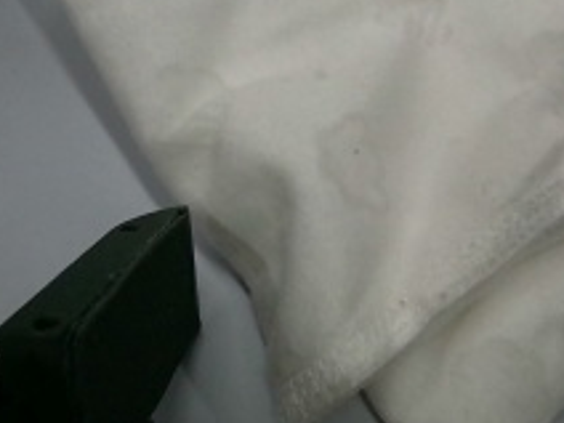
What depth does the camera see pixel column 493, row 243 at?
3.4in.
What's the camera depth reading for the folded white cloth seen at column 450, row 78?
3.9in.
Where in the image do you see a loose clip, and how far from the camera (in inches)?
This photo doesn't show any loose clip.
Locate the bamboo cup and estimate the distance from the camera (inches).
I can't spot any bamboo cup.
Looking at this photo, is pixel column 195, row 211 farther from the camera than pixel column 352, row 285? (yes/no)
Yes.
